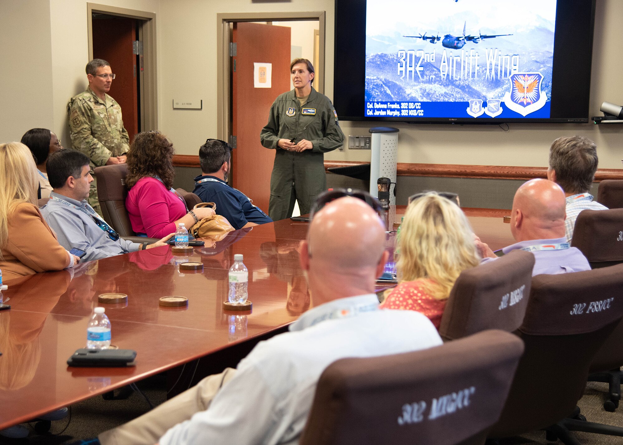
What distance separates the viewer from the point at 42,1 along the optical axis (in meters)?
5.62

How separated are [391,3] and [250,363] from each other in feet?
18.2

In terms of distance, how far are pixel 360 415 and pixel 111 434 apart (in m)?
0.82

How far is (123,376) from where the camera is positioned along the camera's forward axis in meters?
1.47

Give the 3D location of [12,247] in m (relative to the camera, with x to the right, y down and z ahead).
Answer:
(-1.17, 0.10, 2.55)

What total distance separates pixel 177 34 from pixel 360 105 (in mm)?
2158

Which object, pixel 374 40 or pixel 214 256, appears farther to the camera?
pixel 374 40

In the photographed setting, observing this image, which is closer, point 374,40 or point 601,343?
point 601,343

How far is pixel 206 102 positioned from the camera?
22.4 ft

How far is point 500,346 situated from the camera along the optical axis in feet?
3.38

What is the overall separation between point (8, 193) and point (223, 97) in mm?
4325

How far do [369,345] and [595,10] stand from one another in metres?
5.45

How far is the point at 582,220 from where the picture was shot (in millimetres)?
2551

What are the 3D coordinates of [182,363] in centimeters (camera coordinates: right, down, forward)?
(-31, 34, 157)

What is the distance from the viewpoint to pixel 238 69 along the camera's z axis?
6.74 meters

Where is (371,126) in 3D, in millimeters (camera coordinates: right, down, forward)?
(580, -930, 6309)

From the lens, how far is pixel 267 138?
573 centimetres

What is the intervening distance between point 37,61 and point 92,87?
0.50m

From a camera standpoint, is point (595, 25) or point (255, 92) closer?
point (595, 25)

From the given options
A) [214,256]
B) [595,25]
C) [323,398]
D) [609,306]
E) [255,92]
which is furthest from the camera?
[255,92]

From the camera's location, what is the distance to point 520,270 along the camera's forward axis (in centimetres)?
163

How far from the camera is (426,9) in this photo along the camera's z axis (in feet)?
19.5

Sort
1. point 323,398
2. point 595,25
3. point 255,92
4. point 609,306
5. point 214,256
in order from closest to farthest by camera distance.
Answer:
point 323,398, point 609,306, point 214,256, point 595,25, point 255,92
